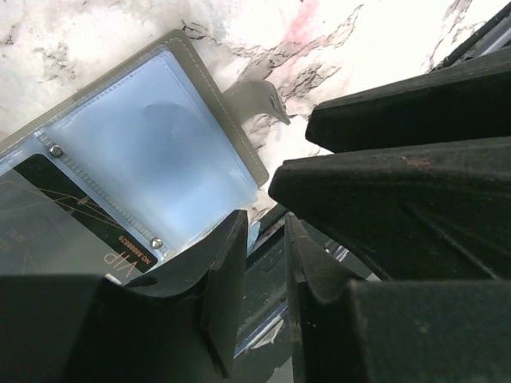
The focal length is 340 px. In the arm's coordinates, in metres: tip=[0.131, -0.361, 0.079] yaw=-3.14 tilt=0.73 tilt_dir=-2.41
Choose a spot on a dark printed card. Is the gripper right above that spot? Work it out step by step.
Dark printed card: pixel (51, 220)
Spot straight below the gripper: (214, 183)
Offset right in the image: about -0.079 m
Offset up in the image: about 0.000 m
Image right, in the arm's axes = (cos(yaw), sin(yaw)) = (cos(-3.14), sin(-3.14)) = (-1.000, -0.002)
Image up, in the arm's axes = (-sin(yaw), cos(yaw)) = (0.002, -1.000)
Move = offset right * image right + offset up * image up = -0.079 * (-1.000, -0.002) + 0.000 * (0.002, -1.000) = (0.079, 0.000) m
New position = tip + move = (0.131, -0.361) + (0.079, 0.000) = (0.210, -0.361) m
Distance to move = sqrt(0.079^2 + 0.000^2) = 0.079 m
Lined up (within 0.02 m)? 0.079 >= 0.02, so no
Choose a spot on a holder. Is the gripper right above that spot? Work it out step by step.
Holder: pixel (154, 142)
Spot straight below the gripper: (214, 183)
Offset right in the image: about -0.028 m
Offset up in the image: about 0.030 m
Image right, in the arm's axes = (cos(yaw), sin(yaw)) = (cos(-3.14), sin(-3.14)) = (-1.000, -0.002)
Image up, in the arm's axes = (-sin(yaw), cos(yaw)) = (0.002, -1.000)
Move = offset right * image right + offset up * image up = -0.028 * (-1.000, -0.002) + 0.030 * (0.002, -1.000) = (0.028, -0.030) m
New position = tip + move = (0.131, -0.361) + (0.028, -0.030) = (0.159, -0.391) m
Distance to move = sqrt(0.028^2 + (-0.030)^2) = 0.041 m
Lined up (within 0.02 m)? 0.041 >= 0.02, so no
